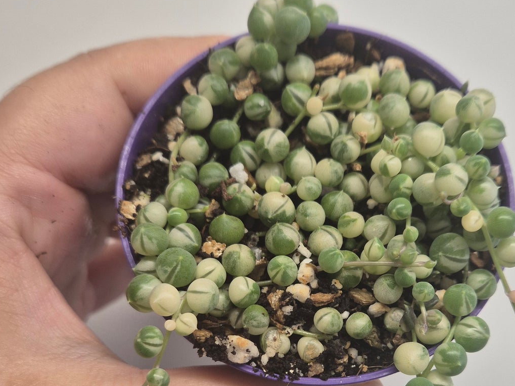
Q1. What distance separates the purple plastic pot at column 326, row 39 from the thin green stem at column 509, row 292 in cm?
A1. 7.1

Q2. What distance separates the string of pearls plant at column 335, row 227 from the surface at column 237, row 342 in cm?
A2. 3.0

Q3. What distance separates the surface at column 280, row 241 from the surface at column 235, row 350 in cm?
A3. 2.3

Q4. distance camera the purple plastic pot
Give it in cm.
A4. 16.6

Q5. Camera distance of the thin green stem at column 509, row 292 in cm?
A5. 13.7

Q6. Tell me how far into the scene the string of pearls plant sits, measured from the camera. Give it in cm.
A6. 14.6

